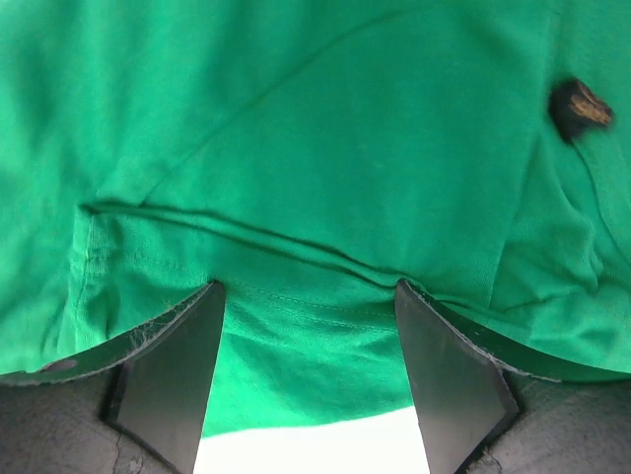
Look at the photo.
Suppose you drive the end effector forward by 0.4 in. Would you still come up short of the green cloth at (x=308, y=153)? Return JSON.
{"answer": true}

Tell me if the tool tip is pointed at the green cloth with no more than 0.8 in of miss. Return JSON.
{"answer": false}

